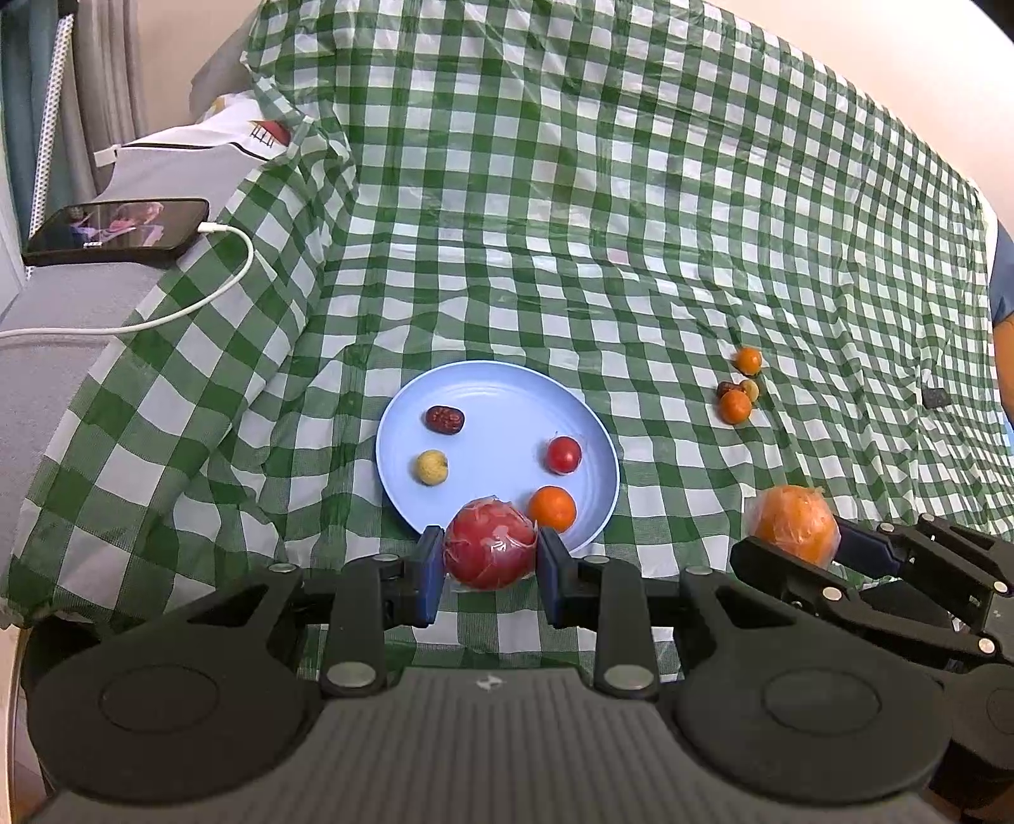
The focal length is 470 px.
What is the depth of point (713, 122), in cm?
56.9
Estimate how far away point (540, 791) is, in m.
0.04
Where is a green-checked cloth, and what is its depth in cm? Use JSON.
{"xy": [600, 196], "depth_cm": 61.6}
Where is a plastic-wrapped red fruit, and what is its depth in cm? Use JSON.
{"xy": [487, 542], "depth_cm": 13.5}
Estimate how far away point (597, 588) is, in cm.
9.9
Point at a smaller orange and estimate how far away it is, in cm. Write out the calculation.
Position in the image: (551, 508)
Edge pixels: (529, 500), (576, 514)
Size in the image = sqrt((576 - 529)^2 + (514 - 500)^2) = 49 px
True size ≈ 3.7 cm
Depth = focal length * true size / size in the image = 470 * 3.7 / 49 = 35.5 cm
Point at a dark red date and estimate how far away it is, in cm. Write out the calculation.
Position in the image: (442, 419)
Edge pixels: (425, 415), (463, 424)
Size in the image = sqrt((463 - 425)^2 + (424 - 415)^2) = 39 px
True size ≈ 3.2 cm
Depth = focal length * true size / size in the image = 470 * 3.2 / 39 = 38.6 cm
